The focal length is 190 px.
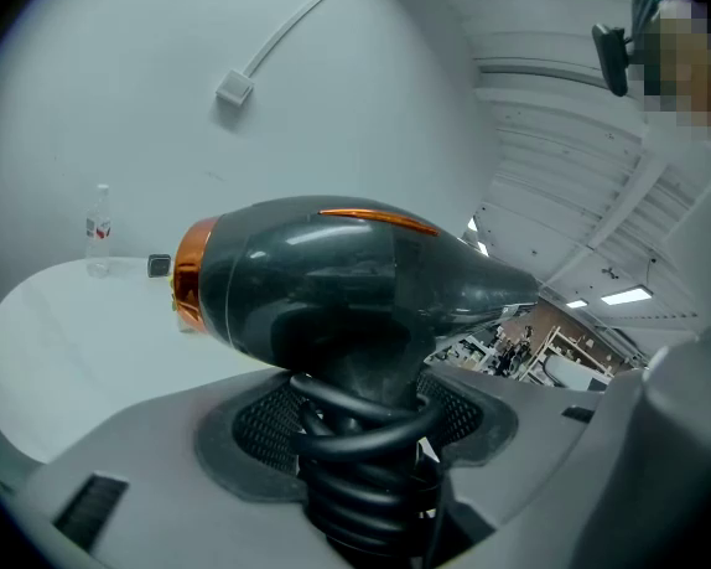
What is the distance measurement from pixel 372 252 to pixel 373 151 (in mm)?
854

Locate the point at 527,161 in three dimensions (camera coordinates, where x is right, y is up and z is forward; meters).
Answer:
(1.716, 1.214, 1.209)

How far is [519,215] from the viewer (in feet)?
6.313

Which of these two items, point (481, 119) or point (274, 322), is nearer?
point (274, 322)

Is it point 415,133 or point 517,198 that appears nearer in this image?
point 415,133

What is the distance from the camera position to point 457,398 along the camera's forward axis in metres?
0.069

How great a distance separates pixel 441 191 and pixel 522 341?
5066mm

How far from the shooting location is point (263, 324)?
0.247 feet

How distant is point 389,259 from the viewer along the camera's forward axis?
7.4 centimetres

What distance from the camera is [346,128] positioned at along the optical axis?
588mm

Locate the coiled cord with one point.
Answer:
(356, 451)

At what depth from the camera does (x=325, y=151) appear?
0.607 meters

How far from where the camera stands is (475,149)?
1.065 m

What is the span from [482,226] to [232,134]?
464.4cm

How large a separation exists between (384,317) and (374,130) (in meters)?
0.883

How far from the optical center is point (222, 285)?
0.236 feet

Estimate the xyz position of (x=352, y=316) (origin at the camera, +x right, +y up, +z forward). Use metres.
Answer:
(-0.001, -0.013, 0.076)
